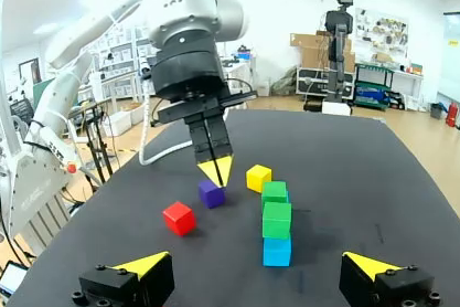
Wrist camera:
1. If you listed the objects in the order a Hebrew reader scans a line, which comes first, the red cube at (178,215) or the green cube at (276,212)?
the green cube
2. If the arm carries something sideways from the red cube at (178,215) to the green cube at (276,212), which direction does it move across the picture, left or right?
right
